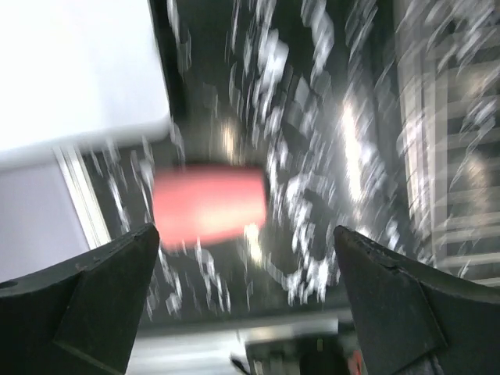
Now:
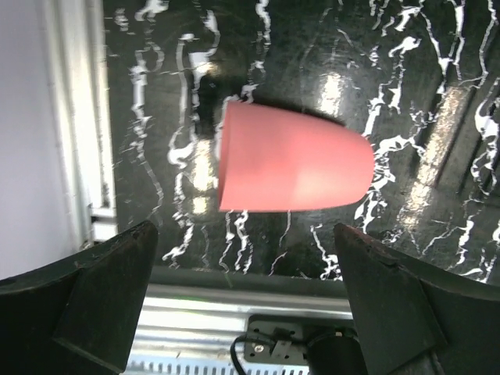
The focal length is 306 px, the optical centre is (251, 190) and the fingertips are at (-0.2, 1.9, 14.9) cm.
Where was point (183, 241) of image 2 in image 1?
[176, 291]
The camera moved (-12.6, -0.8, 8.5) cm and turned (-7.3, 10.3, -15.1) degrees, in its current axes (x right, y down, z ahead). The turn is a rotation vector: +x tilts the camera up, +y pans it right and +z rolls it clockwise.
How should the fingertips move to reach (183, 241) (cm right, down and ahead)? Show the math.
Match in image 1: (176, 291)
Lens distortion: small
Without the rotation = (176, 291) rotated by (7.3, -10.3, 15.1) degrees = (98, 224)
Shift in x = 98 - 183 = -85 px
Pixels from centre = 98 - 251 = -153 px
Depth = (focal length * move right - pixels from centre * move ahead) / shift = (306 * (-12.6) - (-153) * 8.5) / (-85) = (-3855.6 - (-1300.5)) / (-85) = -2555.1 / (-85) = 30.1 cm
Right of the camera = (x - centre x) * depth / focal length = (183 - 251) * 30.1 / 306 = -6.7 cm
Down from the camera = (y - centre y) * depth / focal length = (241 - 190) * 30.1 / 306 = 5.0 cm
Offset = (right, down, depth) - fingertips = (-6.7, 5.0, 30.1) - (-0.2, 1.9, 14.9) = (-6.5, 3.1, 15.2) cm
Between the fingers? no
